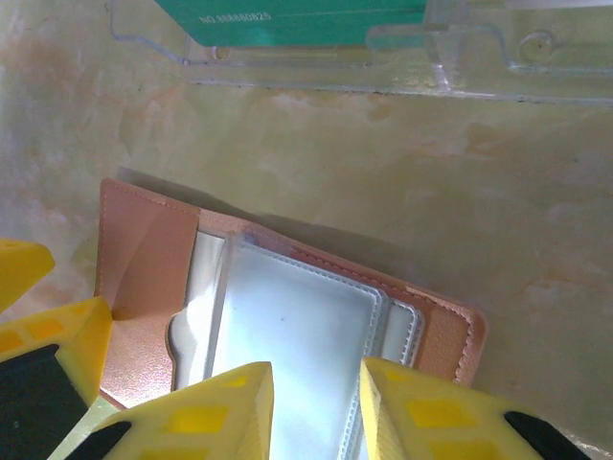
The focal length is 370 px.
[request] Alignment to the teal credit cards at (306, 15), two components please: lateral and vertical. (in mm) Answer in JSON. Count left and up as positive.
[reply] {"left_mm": 2, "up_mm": 83}
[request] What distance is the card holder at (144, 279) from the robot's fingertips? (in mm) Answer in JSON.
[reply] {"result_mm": 97}
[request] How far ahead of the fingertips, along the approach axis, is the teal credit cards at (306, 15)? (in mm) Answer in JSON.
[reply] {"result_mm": 47}
